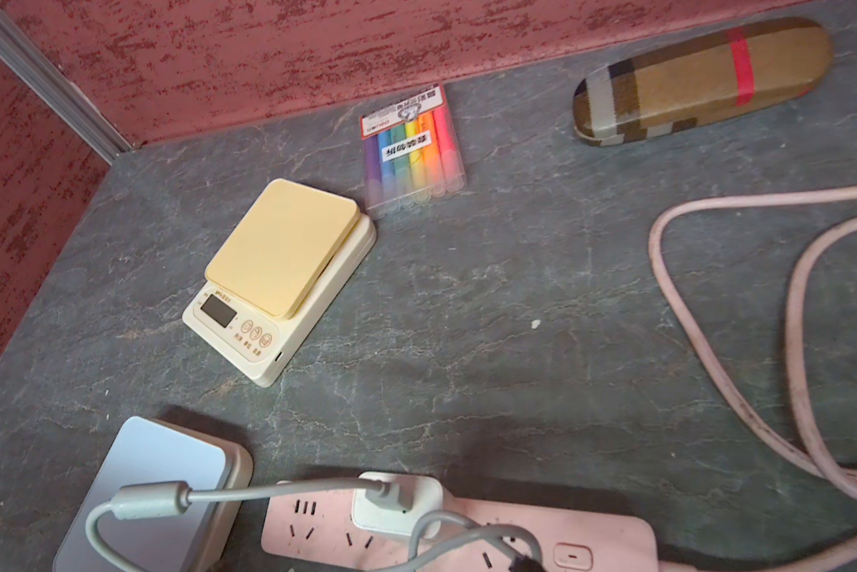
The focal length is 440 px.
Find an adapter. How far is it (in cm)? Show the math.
Pixel: (385, 515)
Edge pixels: (353, 501), (439, 509)
Apparent span = sqrt((439 - 353)^2 + (509 - 501)^2) = 86 px
Actual span ≈ 4.3 cm
Depth = focal length * actual span / apparent span = 440 * 4.3 / 86 = 22.0 cm
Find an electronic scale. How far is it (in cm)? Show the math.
Pixel: (280, 268)
Edge pixels: (219, 352), (334, 195)
Apparent span = sqrt((334 - 219)^2 + (352 - 195)^2) = 195 px
Actual span ≈ 17.3 cm
Depth = focal length * actual span / apparent span = 440 * 17.3 / 195 = 39.0 cm
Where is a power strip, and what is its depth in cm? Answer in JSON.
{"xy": [595, 548], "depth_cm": 22.6}
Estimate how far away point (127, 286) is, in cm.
54.1
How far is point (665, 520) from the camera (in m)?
0.24
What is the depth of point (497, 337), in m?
0.33
